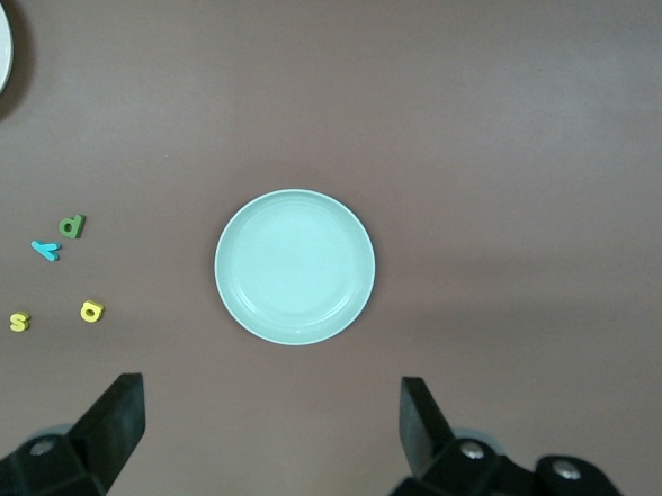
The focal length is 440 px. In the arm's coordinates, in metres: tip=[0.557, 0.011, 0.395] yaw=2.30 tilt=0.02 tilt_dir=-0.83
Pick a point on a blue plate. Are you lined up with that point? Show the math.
Blue plate: pixel (295, 253)
Going straight down, the gripper lands at: (298, 238)
Offset right in the picture ≈ -0.003 m
Offset up in the picture ≈ -0.019 m
Picture right, in the arm's axes = (cos(yaw), sin(yaw)) = (cos(2.30), sin(2.30)) = (-0.666, 0.746)
Picture up, in the arm's axes = (-sin(yaw), cos(yaw)) = (-0.746, -0.666)
Move = offset right * picture right + offset up * picture up = -0.003 * (-0.666, 0.746) + (-0.019) * (-0.746, -0.666) = (0.016, 0.010) m
Target = tip + move = (0.557, 0.011) + (0.016, 0.010) = (0.573, 0.021) m
Distance to move = sqrt(0.016^2 + 0.010^2) = 0.019 m
Lined up (within 0.02 m)? 0.019 < 0.02, so yes
